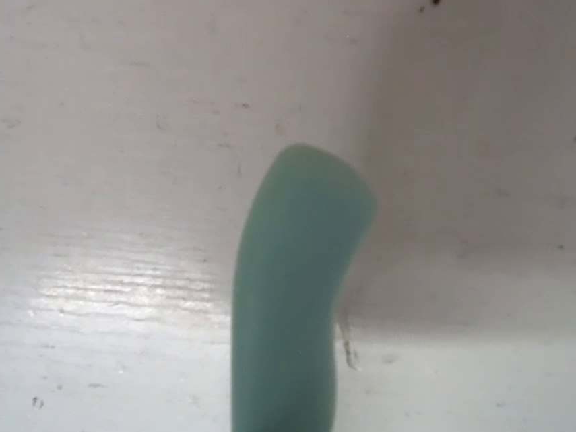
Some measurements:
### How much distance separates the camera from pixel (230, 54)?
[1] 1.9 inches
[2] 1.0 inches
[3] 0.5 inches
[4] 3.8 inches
[4] 3.8 inches

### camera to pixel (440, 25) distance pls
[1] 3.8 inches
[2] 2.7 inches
[1] 3.8 inches

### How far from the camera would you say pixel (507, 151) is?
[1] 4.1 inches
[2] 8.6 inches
[1] 4.1 inches

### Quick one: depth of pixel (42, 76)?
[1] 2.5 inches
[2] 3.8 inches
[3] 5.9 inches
[2] 3.8 inches

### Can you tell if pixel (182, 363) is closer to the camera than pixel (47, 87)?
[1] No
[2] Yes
[1] No

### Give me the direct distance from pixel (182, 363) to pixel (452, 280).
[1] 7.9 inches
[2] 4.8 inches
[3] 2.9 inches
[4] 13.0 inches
[3] 2.9 inches

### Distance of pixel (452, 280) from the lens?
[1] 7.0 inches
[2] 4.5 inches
[2] 4.5 inches

